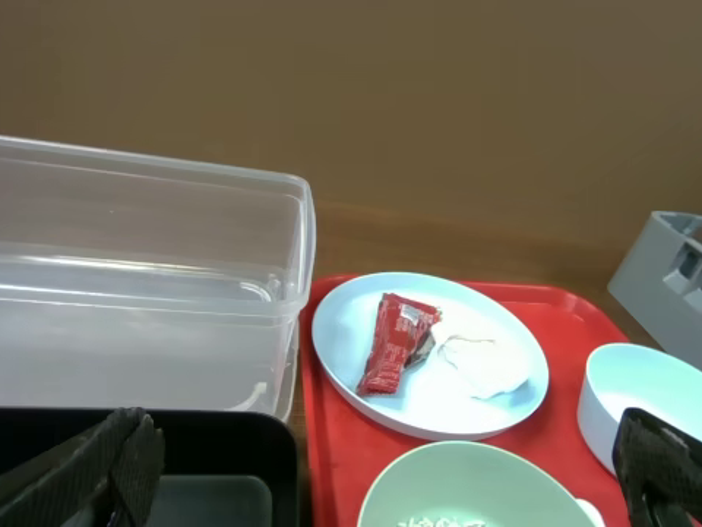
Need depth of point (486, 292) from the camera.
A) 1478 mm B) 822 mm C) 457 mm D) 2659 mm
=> C) 457 mm
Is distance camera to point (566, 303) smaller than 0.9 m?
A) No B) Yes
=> B) Yes
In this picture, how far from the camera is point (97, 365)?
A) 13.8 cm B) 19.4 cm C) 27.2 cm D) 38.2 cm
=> C) 27.2 cm
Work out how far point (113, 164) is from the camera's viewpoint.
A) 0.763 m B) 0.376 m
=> B) 0.376 m
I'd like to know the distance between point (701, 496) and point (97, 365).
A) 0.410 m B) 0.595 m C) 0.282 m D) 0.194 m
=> C) 0.282 m
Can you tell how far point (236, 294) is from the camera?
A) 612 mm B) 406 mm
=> B) 406 mm
